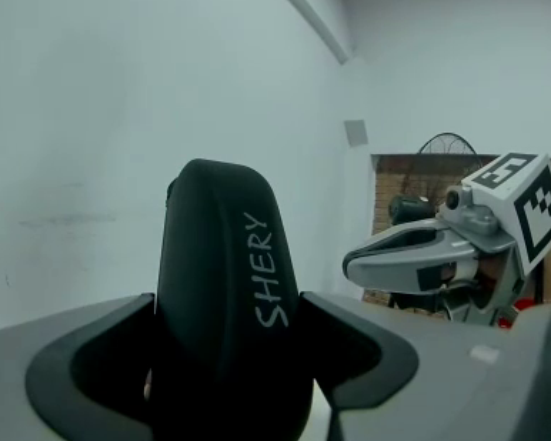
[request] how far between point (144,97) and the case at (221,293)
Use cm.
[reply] 46.8 centimetres.
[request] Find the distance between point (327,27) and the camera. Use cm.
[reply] 103.1 centimetres.
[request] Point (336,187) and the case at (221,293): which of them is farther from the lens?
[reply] Point (336,187).
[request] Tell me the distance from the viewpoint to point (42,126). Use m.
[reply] 0.206 metres.
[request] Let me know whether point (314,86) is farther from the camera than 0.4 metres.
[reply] Yep.
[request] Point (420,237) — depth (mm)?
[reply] 198 millimetres.
